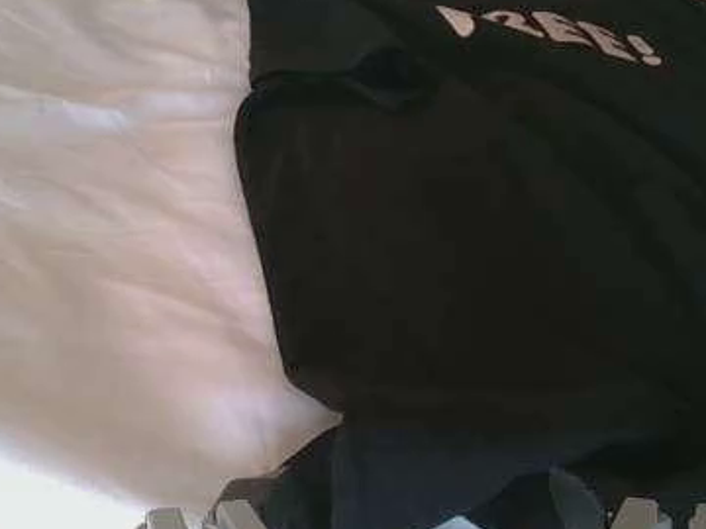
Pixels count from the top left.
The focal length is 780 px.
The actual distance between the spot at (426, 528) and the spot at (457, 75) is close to 0.333 meters.
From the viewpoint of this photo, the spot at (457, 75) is 0.496 meters away.
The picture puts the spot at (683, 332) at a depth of 0.326 meters.
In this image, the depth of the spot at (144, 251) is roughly 0.335 meters.
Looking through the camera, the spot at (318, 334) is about 0.305 meters away.
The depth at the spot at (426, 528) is 0.235 meters.
